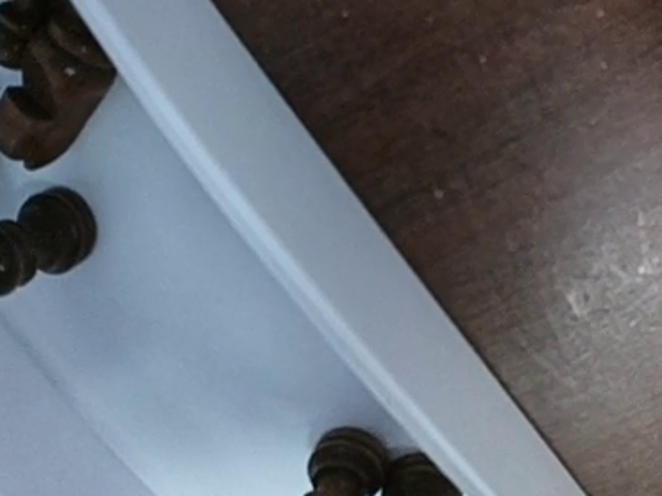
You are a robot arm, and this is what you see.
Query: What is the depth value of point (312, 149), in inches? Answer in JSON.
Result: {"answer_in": 3.9}
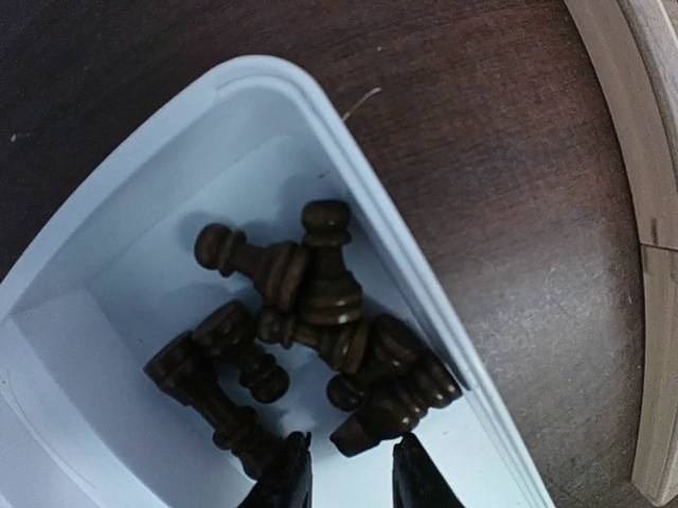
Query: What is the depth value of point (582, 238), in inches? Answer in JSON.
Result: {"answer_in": 3.9}
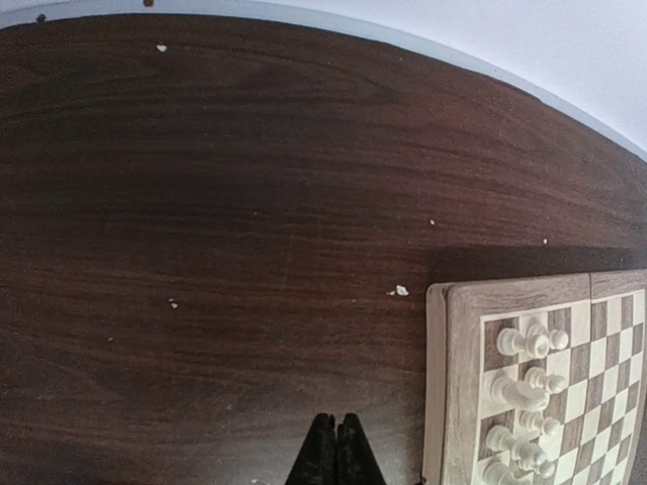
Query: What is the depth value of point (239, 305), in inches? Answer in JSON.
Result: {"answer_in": 6.7}
